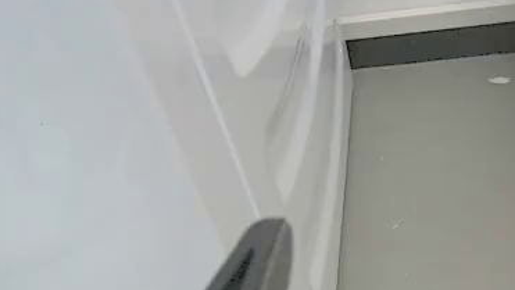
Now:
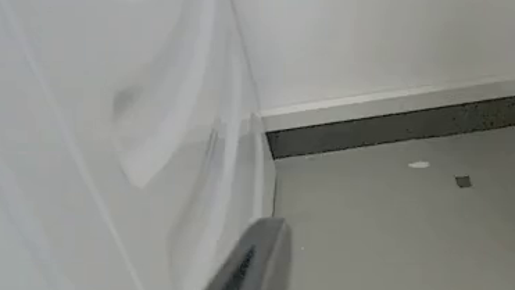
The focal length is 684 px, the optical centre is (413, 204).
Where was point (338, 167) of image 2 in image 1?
[416, 79]
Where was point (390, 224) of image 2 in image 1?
[469, 138]
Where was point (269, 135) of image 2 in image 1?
[349, 44]
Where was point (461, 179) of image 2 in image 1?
out of view
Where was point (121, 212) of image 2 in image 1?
[225, 97]
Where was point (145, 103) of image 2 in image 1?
out of view
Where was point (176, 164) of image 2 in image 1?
[271, 57]
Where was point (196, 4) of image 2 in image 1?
out of view
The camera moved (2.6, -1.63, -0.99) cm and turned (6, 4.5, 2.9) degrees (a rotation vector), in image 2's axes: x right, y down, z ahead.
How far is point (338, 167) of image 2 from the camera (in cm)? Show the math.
Same point in image 1: (416, 79)
Lens distortion: small
Corrected for the turn = (416, 79) rotated by (-6, -4.5, -2.9) degrees = (358, 153)
Shift in x = 358 - 338 = 20 px
Pixels from centre = 358 - 413 = -55 px
Depth = (focal length × move right - pixels from centre × move ahead) / shift = (684 × 2.6 - (-55) × (-0.99)) / 20 = (1778.4 - 54.45) / 20 = 1723.95 / 20 = 86.2 cm
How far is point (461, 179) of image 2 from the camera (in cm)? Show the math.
Same point in image 1: out of view, so can't triangulate
Estimated depth ≈ 80.2 cm
